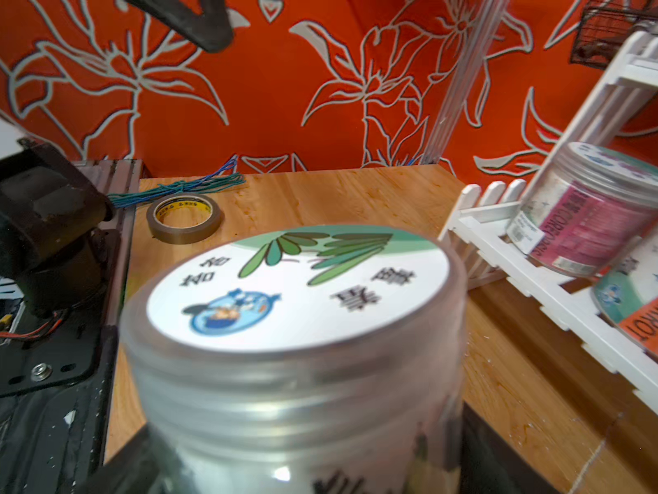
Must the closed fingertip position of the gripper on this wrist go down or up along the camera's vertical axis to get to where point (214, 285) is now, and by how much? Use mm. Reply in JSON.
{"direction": "up", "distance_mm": 39}

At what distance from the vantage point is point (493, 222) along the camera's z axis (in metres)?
0.31

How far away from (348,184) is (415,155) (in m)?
0.32

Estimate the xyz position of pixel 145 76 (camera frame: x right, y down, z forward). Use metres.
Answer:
(-0.315, -0.272, 0.450)

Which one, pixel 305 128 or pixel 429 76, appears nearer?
pixel 305 128

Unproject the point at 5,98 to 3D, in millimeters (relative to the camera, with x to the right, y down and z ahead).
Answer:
(-503, -215, 398)

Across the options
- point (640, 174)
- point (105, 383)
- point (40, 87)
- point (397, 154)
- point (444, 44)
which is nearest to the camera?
point (640, 174)

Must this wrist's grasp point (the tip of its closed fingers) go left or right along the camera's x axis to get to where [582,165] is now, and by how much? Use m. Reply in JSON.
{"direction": "right", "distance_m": 0.204}

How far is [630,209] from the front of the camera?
8.59 inches

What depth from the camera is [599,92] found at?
25.9 centimetres

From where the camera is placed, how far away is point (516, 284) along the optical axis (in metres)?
0.24

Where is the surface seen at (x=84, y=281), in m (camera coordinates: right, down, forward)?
(-0.251, 0.033, 0.271)

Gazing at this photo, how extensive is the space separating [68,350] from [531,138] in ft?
2.64

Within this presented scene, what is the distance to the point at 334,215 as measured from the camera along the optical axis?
1.656 ft

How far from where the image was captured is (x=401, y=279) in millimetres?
68

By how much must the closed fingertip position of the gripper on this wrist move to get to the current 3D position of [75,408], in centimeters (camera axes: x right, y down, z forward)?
(-20.9, 7.9, 12.8)

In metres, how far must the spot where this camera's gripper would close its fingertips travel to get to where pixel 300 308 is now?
0.05

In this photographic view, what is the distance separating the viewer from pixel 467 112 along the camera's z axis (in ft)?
2.35

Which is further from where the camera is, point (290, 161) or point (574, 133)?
point (290, 161)

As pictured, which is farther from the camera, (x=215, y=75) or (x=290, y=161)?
(x=290, y=161)

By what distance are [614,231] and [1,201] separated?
462mm

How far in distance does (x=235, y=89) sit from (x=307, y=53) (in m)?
0.15

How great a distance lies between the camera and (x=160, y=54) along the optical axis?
44.1 cm

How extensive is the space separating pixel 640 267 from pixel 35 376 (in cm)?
48.8

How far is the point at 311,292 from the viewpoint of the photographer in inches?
2.62

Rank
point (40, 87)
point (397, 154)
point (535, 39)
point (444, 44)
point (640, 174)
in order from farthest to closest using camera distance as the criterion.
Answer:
point (397, 154)
point (444, 44)
point (535, 39)
point (40, 87)
point (640, 174)

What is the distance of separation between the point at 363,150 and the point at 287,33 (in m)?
0.31
